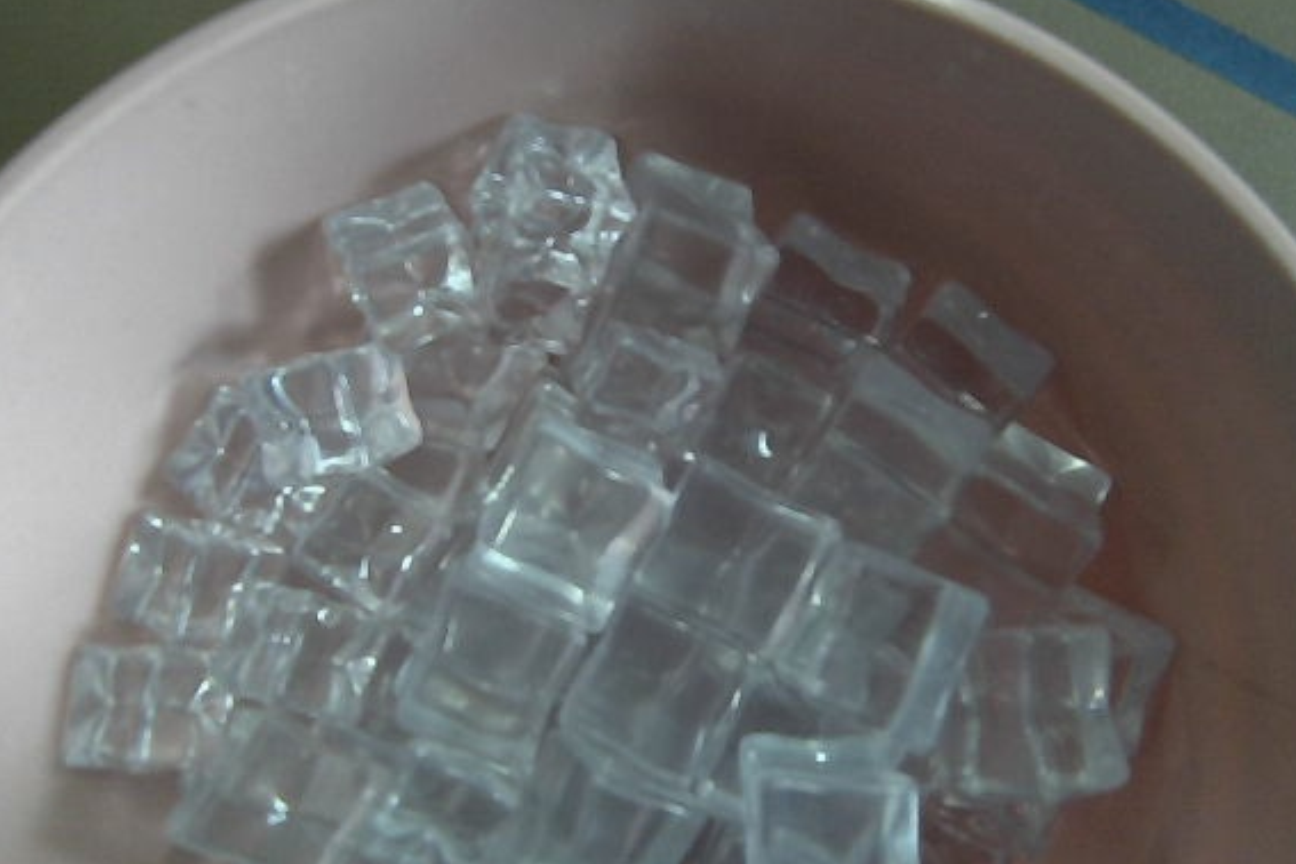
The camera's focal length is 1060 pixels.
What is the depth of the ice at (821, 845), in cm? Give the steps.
Actual span ≈ 2.4 cm
Endpoints: (745, 849), (918, 841)
Span in pixels = sqrt((918 - 745)^2 + (849 - 841)^2) = 173 px
Distance from the camera = focal length * actual span / span in pixels = 1060 * 2.4 / 173 = 14.7 cm
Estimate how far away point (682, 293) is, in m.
0.166
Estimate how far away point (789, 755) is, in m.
0.153
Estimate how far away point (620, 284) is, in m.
0.165
